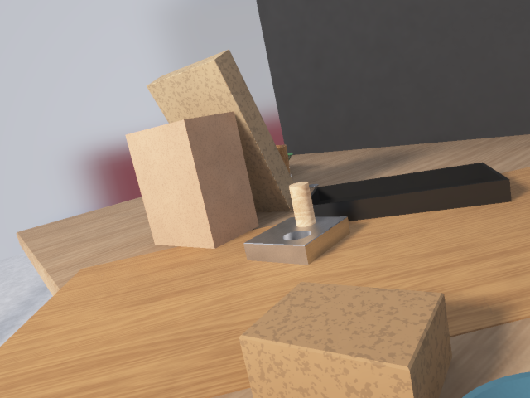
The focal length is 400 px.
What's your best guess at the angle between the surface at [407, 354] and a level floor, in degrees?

0

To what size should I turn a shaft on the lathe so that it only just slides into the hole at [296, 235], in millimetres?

24

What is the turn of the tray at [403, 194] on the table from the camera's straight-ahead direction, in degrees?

72

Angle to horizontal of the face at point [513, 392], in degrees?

57

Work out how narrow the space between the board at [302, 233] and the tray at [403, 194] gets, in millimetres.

17

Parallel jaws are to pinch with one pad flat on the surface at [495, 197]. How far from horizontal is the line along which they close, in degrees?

0

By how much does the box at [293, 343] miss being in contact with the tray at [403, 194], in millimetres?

200

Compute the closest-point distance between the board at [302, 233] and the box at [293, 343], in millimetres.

98

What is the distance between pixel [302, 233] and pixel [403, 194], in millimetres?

108

